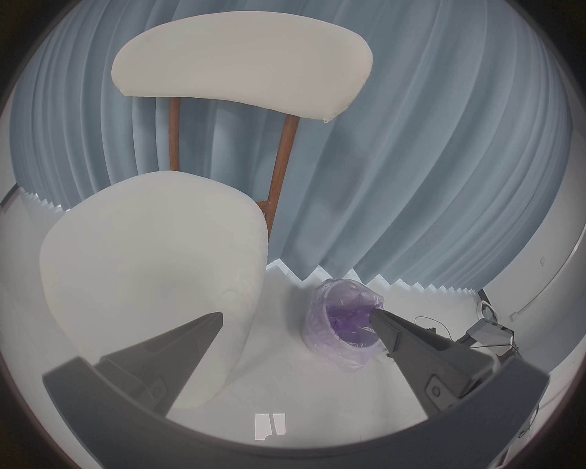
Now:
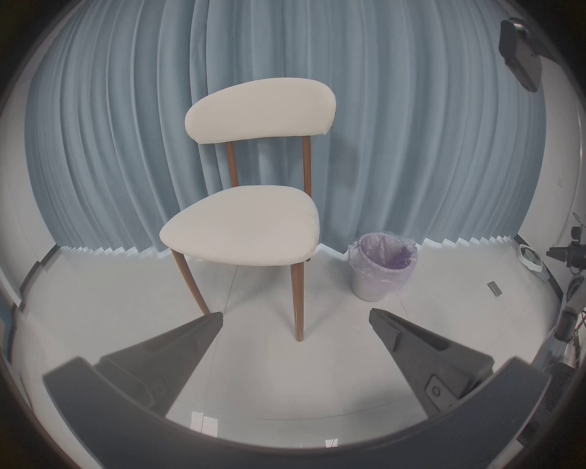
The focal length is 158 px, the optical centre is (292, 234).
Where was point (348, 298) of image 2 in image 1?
[292, 343]
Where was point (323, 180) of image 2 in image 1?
[302, 187]
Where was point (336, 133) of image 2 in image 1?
[343, 127]
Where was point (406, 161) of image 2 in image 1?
[414, 196]
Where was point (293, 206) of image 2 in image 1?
[220, 254]
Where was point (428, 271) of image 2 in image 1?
hidden
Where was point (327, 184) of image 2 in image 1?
[306, 194]
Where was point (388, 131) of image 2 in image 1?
[412, 152]
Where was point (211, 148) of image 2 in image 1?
[148, 103]
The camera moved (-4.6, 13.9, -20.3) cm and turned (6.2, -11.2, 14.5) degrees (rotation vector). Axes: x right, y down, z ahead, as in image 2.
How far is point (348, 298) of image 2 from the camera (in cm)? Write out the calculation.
In image 1: (292, 343)
Lens distortion: too large to triangulate
Estimated depth: about 65.8 cm
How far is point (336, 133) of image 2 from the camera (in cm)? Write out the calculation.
In image 1: (343, 127)
Lens distortion: too large to triangulate
Estimated depth: about 57.3 cm
